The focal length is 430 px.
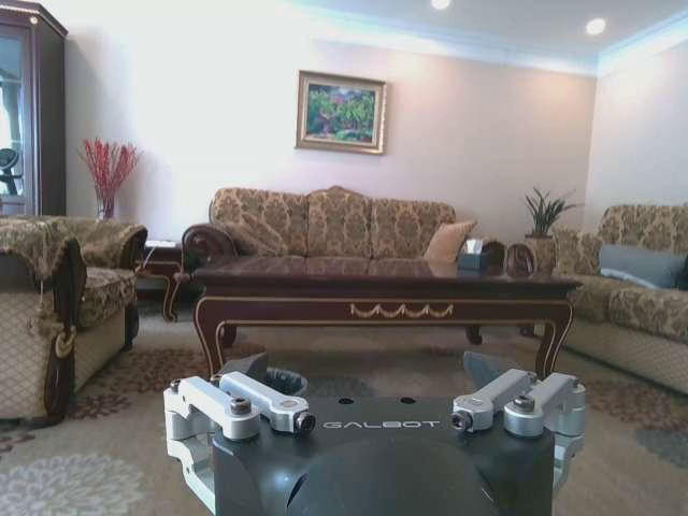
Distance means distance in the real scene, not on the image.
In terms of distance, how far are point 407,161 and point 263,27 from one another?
1.697 m

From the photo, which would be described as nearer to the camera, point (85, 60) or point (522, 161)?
point (85, 60)

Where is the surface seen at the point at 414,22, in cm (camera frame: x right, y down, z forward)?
(62.0, -217.5, 376.5)

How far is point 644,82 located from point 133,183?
452.5 cm

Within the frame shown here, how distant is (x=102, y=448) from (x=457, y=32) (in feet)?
13.601

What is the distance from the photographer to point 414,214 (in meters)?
3.658

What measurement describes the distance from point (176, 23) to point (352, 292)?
3.024m

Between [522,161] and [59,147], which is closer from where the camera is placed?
[59,147]

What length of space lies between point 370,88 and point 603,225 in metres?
2.221

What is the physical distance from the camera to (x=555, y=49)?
13.563 feet

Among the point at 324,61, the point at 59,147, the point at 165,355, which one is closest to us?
the point at 165,355

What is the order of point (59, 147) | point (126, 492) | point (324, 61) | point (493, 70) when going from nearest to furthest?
point (126, 492), point (59, 147), point (324, 61), point (493, 70)

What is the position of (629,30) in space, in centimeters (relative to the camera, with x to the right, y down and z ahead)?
(251.8, -207.4, 371.2)

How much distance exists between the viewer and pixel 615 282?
7.881ft

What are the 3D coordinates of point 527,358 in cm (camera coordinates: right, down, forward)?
(103.6, 53.6, 239.7)

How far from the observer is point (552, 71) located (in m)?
4.150

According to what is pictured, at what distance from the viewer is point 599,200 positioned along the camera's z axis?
416.6 cm

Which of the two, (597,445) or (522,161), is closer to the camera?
(597,445)

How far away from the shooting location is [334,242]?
351.7 centimetres

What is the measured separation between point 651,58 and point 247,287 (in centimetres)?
413.5

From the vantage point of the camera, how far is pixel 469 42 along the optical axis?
394.3 centimetres

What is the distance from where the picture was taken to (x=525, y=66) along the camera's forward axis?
4.084m

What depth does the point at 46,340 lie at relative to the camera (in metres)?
1.362
